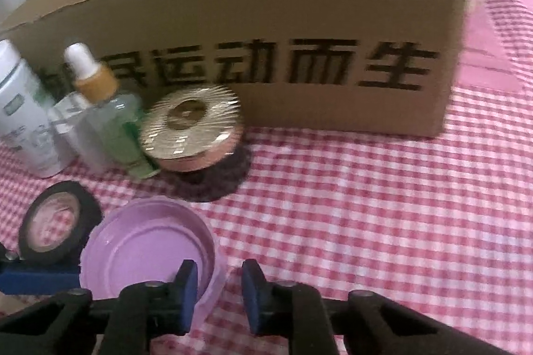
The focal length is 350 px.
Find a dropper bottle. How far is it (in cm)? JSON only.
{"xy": [118, 111], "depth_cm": 19.0}
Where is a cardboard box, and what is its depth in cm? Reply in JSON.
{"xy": [325, 11], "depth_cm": 13.8}
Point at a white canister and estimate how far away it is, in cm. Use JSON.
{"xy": [6, 94], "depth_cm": 20.2}
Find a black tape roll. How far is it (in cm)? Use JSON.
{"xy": [66, 195], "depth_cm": 22.6}
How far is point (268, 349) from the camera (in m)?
0.15
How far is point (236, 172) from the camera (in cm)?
19.6
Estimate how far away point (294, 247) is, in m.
0.17
